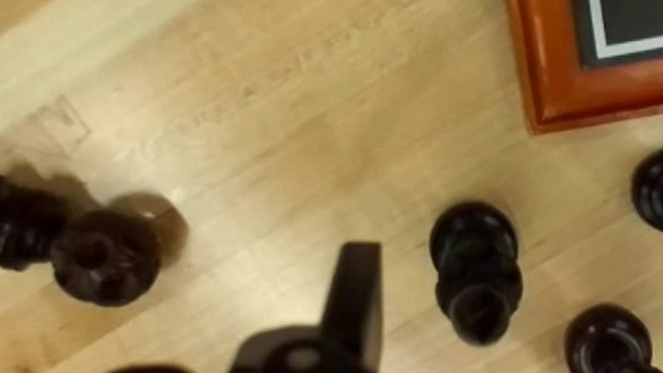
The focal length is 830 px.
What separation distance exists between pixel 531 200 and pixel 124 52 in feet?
0.485

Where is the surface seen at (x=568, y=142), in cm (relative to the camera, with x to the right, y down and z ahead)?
(8.1, -1.5, 27.8)

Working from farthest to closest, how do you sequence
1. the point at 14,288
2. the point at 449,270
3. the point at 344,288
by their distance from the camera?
the point at 14,288
the point at 449,270
the point at 344,288

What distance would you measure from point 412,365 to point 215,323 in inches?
2.87

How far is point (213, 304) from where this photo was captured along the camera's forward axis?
31.1cm

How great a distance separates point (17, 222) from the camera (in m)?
0.291

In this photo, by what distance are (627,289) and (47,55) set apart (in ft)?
0.709

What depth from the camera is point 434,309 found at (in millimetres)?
299

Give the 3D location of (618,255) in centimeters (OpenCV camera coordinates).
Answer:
(10.1, 2.4, 28.3)

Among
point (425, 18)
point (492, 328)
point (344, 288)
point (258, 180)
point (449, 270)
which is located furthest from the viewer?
point (258, 180)

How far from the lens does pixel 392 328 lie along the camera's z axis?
11.91 inches

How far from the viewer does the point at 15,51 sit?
0.302m

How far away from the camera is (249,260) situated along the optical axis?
30.6cm

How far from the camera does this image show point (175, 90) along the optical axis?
0.973 ft

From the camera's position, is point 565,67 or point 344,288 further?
point 565,67

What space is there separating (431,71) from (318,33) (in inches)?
1.57

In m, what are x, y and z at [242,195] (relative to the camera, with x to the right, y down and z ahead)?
(-0.030, 0.003, 0.301)

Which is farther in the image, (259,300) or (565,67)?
(259,300)

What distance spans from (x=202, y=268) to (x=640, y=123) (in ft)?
0.534

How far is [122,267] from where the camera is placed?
281 mm

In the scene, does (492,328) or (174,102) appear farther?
(174,102)

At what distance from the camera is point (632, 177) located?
0.277 meters

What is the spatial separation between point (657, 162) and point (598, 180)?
0.021 meters
